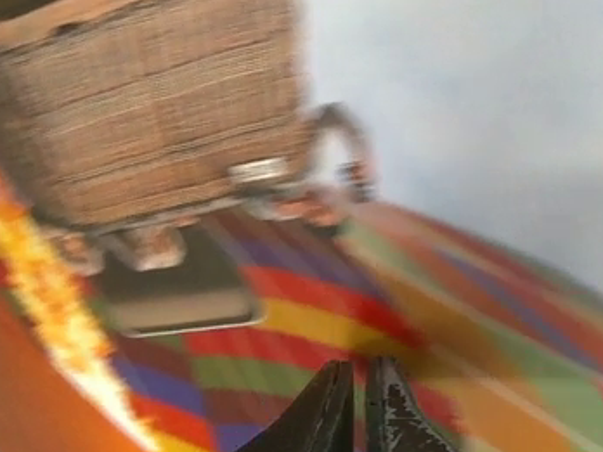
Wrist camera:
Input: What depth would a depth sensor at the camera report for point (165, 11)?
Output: It's roughly 5.2 inches from the lens.
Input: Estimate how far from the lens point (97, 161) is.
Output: Its depth is about 6.3 inches.
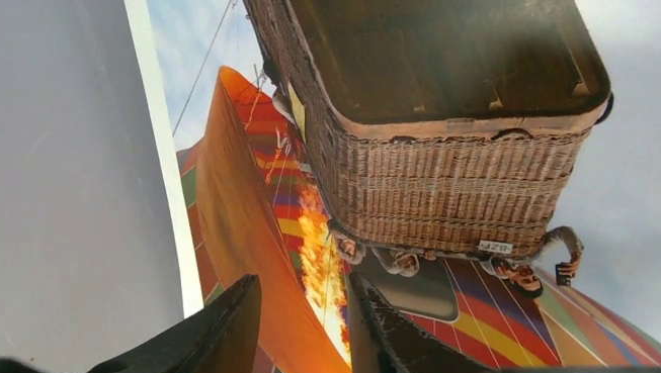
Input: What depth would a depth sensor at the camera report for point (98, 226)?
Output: It's roughly 9.3 inches from the lens.
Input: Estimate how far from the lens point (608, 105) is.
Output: Its depth is about 3.9 inches.
